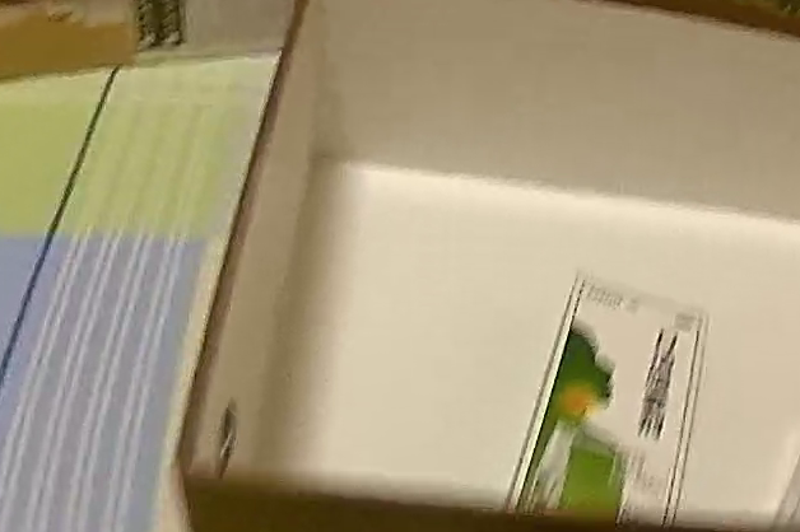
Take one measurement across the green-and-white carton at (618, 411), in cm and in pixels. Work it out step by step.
Actual span ≈ 5.6 cm
Endpoints: (541, 389), (689, 432)
Span in the image = √((689 - 541)² + (432 - 389)²) = 154 px
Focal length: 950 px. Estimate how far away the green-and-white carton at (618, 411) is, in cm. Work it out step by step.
Distance = focal length · actual span / span in the image = 950 · 5.6 / 154 = 34.5 cm
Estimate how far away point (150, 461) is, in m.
0.34
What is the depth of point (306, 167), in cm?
41.4
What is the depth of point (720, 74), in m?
0.39
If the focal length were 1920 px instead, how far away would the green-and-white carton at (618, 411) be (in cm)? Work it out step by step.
Distance = focal length · actual span / span in the image = 1920 · 5.6 / 154 = 69.8 cm
